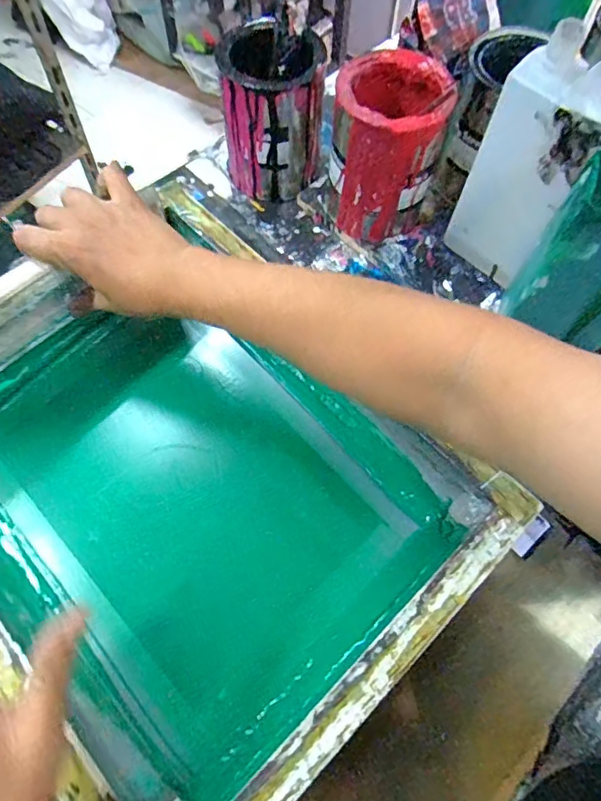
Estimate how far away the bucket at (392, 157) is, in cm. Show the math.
Opposite edges: (412, 50), (351, 238)
Physical span ≈ 20.2 cm
Span in the image = sqrt((412 - 351)^2 + (238 - 50)^2) = 198 px
Focal length ≈ 510 px
Distance from the camera = focal length * physical span / span in the image = 510 * 20.2 / 198 = 52.0 cm
